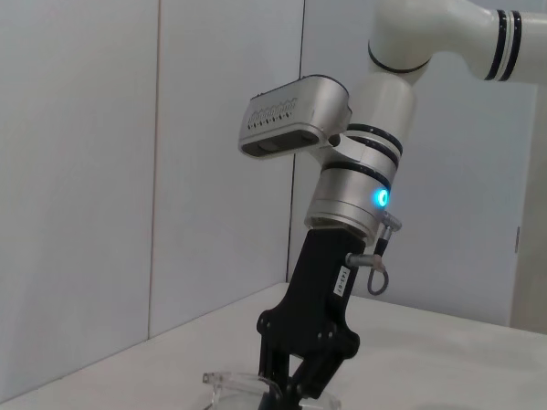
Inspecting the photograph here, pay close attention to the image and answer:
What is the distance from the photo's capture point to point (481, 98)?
0.917 metres

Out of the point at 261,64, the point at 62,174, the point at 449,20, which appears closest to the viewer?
the point at 449,20

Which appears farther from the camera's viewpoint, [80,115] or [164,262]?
[164,262]

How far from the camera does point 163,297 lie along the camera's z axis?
29.39 inches

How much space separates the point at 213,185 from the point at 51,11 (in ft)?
1.142

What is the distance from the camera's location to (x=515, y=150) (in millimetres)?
905

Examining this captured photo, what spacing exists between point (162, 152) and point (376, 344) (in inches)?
15.49

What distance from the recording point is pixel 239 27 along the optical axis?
0.837 metres

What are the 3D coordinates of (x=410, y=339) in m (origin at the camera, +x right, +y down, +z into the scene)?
(0.198, 0.194, 0.812)

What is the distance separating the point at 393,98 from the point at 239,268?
504 millimetres

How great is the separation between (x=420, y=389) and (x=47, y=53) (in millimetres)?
538

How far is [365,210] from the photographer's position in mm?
437

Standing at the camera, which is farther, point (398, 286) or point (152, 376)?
point (398, 286)

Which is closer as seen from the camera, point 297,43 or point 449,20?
point 449,20

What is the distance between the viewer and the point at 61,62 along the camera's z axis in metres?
0.553

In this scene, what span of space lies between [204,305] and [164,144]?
0.265 m

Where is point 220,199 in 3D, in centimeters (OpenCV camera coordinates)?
(-8.0, -0.8, 84.2)

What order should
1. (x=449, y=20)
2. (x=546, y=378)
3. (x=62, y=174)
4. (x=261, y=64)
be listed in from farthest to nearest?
(x=261, y=64)
(x=546, y=378)
(x=62, y=174)
(x=449, y=20)

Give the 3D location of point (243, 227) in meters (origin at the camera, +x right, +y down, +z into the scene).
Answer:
(-0.050, 0.038, 0.914)

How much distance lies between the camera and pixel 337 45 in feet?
3.295

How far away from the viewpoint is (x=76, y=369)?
62.5 centimetres

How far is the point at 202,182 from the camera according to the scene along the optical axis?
795mm

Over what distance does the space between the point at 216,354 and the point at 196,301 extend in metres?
0.134
